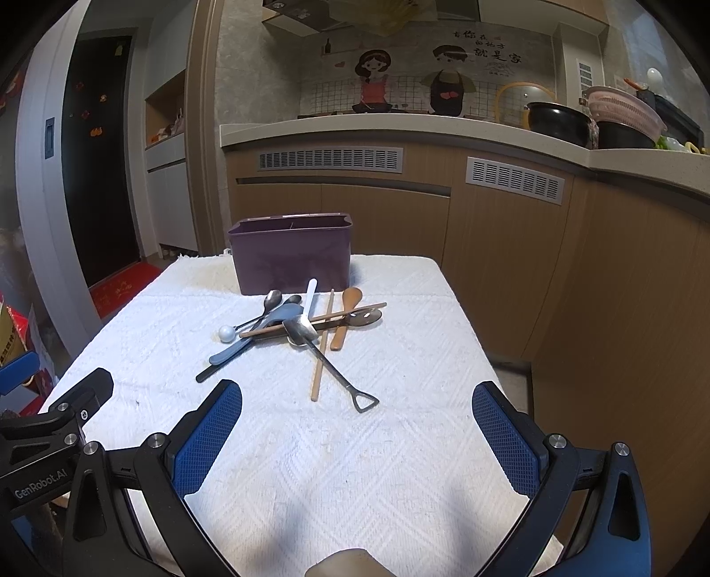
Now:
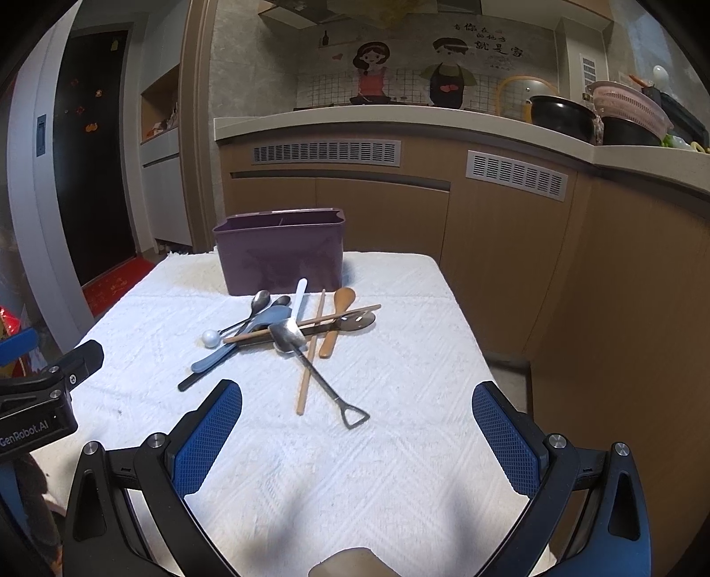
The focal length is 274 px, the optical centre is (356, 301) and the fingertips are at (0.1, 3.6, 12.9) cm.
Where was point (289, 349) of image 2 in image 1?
[302, 343]
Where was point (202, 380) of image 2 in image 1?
[219, 372]
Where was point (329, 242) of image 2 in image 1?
[337, 245]
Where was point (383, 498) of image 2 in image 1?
[393, 475]
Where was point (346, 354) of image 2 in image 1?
[355, 347]
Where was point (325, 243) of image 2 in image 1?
[333, 247]
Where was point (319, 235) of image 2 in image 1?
[327, 238]
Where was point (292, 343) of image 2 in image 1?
[305, 337]
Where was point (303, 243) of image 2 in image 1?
[313, 245]
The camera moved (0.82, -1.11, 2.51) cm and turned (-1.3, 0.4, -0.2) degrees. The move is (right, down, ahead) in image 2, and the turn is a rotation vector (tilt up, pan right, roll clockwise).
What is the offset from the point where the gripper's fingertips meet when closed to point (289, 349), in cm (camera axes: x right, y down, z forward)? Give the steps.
In image 1: (302, 343)
Lens distortion: too large to triangulate
Estimated depth ≈ 28.8 cm
Right of the camera ≈ -7.3 cm
Down from the camera ≈ 5.3 cm
From the fingertips = (right, down, depth) - fingertips = (-7.3, 5.3, 28.8) - (0.1, 3.6, 12.9) = (-7.4, 1.7, 15.9) cm
Between the fingers? no
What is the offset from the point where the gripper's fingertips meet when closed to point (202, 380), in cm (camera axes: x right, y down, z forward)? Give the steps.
In image 1: (219, 372)
Lens distortion: too large to triangulate
Estimated depth ≈ 25.1 cm
Right of the camera ≈ -16.5 cm
Down from the camera ≈ 8.5 cm
From the fingertips = (right, down, depth) - fingertips = (-16.5, 8.5, 25.1) - (0.1, 3.6, 12.9) = (-16.6, 4.9, 12.2) cm
Between the fingers? no
